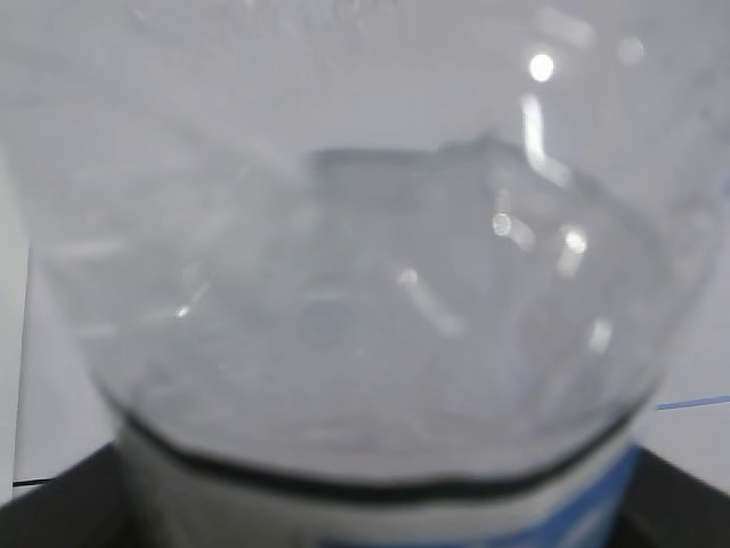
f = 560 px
how about the point at (7, 461), is it farther than 100 centimetres from the camera
1: Yes
2: No
2
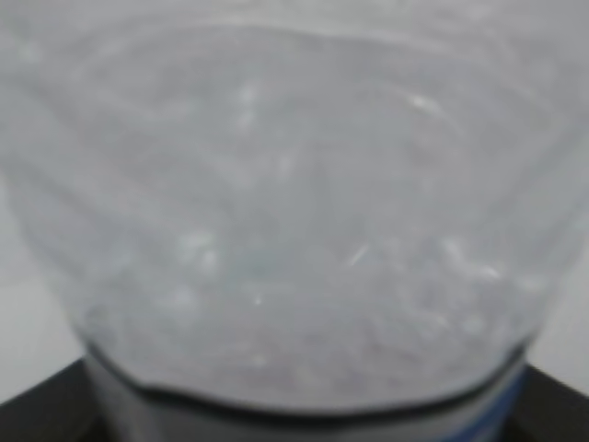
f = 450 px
how about the point at (19, 268), is it farther than 10 centimetres from the camera
1: Yes
2: No
1
